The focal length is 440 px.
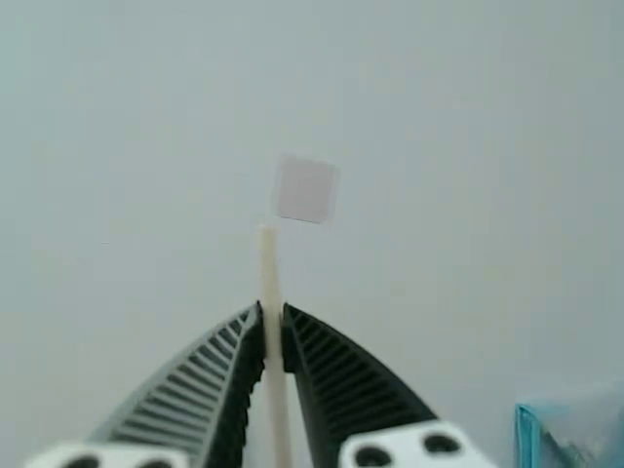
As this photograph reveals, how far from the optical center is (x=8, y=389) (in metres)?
0.373

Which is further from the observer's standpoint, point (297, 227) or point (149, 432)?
point (297, 227)

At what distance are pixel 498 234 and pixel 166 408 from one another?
452 mm

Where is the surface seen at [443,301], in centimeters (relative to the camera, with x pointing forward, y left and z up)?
(47.6, -14.2, -7.0)

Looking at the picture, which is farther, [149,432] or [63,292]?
[63,292]

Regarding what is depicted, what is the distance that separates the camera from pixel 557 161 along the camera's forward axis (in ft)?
1.547

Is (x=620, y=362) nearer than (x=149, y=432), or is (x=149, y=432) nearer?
(x=149, y=432)

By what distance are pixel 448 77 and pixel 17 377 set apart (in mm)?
470

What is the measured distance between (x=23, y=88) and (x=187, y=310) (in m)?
0.217

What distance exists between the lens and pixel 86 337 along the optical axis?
0.382 metres

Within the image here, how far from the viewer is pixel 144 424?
0.080m

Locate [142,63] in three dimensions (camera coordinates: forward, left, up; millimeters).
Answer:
(346, 132, 136)

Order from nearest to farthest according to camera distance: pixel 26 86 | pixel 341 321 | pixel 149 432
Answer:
pixel 149 432, pixel 26 86, pixel 341 321

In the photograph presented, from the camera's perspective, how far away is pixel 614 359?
54.6 cm

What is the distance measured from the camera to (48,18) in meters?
0.321

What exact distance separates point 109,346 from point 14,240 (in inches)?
4.63

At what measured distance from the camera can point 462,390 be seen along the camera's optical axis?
20.04 inches

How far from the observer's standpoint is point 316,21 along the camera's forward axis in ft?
1.245

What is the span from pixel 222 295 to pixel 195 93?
7.02 inches

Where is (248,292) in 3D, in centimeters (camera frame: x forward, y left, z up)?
(41.1, 5.9, -5.2)

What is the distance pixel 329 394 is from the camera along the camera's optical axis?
0.092m

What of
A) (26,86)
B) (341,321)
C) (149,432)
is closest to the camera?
(149,432)

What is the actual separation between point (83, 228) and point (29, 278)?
58mm
